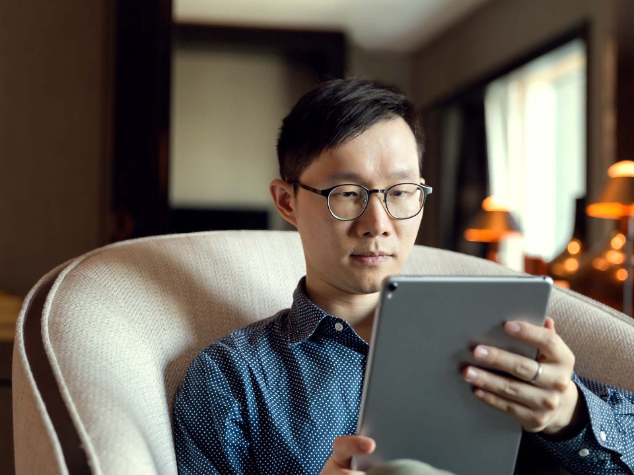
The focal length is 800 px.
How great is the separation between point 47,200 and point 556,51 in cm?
392

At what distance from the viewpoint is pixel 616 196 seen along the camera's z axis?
2895 mm

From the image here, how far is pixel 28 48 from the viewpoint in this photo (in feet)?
6.90

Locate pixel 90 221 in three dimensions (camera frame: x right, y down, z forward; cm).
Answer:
(-60, -4, 214)

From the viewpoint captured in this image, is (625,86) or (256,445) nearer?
(256,445)

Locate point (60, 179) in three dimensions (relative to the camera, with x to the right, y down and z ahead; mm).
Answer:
(-670, -153, 2111)

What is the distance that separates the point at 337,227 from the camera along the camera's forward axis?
1.06 metres

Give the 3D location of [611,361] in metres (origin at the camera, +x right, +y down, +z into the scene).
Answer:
(0.45, 0.19, 1.19)

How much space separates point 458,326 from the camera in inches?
32.5

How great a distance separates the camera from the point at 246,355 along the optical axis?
110cm

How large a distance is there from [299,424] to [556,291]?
1.80ft

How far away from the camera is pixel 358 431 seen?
86 centimetres

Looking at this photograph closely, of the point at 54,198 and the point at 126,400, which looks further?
the point at 54,198

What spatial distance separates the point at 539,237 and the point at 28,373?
553cm

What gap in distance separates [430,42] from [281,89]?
5.34 feet

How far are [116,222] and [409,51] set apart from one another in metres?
5.79

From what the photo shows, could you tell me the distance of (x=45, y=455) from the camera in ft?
2.67

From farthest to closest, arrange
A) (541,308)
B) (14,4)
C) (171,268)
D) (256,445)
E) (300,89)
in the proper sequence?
(300,89) > (14,4) > (171,268) > (256,445) > (541,308)

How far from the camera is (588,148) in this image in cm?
458

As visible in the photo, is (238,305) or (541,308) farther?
(238,305)

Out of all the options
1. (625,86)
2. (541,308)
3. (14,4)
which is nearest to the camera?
(541,308)

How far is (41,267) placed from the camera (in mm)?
2105

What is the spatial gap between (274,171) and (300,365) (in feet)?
17.2
